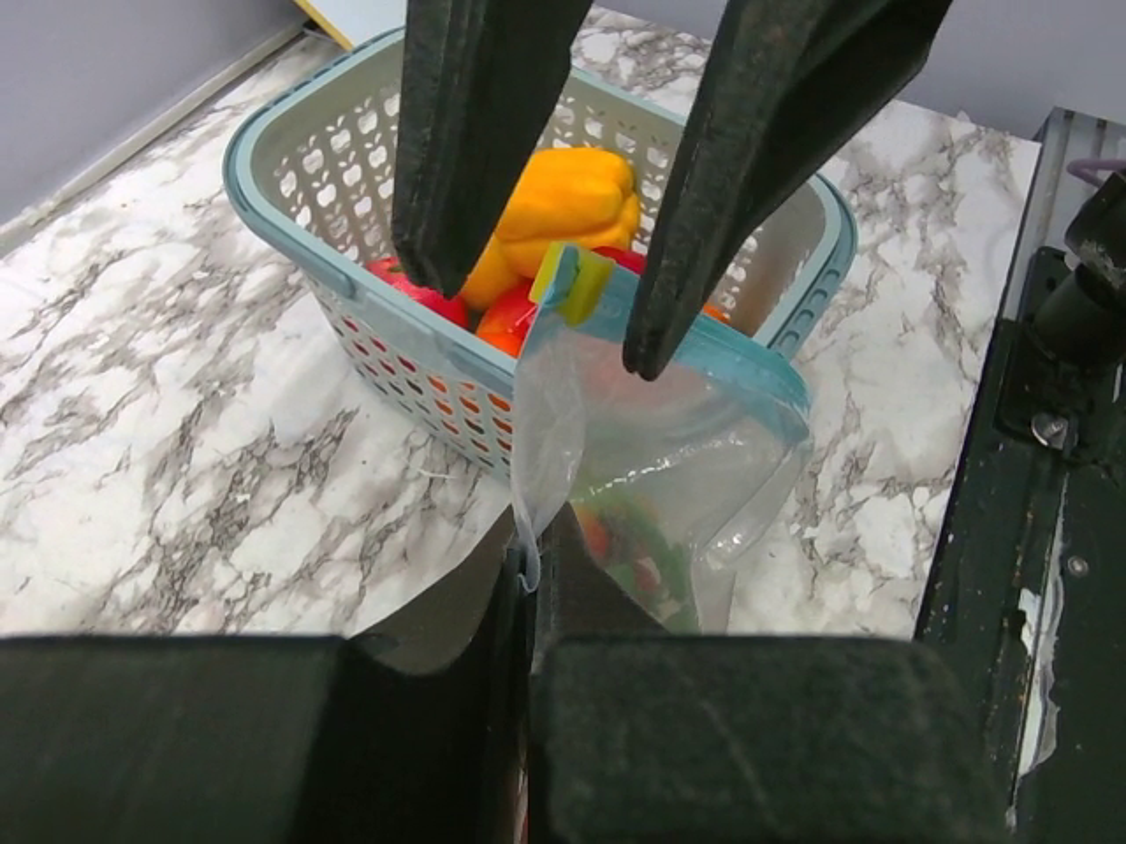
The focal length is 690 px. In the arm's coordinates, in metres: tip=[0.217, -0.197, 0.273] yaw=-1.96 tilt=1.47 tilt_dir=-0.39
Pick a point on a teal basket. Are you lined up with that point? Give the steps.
Teal basket: pixel (310, 162)
Going straight down, the gripper lands at: (544, 738)
Gap right in the image ≈ -0.135 m
Gap up in the image ≈ 0.279 m
Image right, in the arm's axes = (cos(yaw), sin(yaw)) = (cos(-1.96), sin(-1.96)) = (-0.379, -0.925)
Image up, in the arm's axes = (-sin(yaw), cos(yaw)) = (0.925, -0.379)
Move = gap right · image right + gap up · image up = -0.135 · (-0.379, -0.925) + 0.279 · (0.925, -0.379) = (0.309, 0.019) m
Target = tip + move = (0.217, -0.197) + (0.309, 0.019) = (0.526, -0.178) m
Length of the move = √(0.309² + 0.019²) = 0.310 m
Lined up (within 0.02 m)? 0.310 ≥ 0.02, so no
